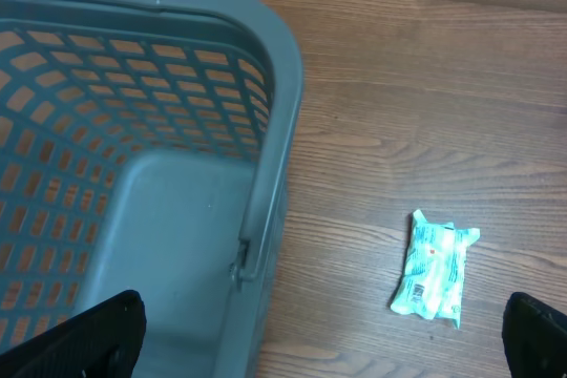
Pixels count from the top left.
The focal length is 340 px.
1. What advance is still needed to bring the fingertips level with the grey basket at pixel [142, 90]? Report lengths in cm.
about 26 centimeters
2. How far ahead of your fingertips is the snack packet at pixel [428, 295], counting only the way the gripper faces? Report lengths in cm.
about 24 centimeters
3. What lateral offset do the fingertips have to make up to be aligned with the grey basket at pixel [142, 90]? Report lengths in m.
0.17 meters to the left
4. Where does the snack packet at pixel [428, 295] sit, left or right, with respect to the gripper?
right
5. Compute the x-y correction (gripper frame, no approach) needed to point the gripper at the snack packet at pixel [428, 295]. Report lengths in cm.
13 centimeters to the right / 22 centimeters down
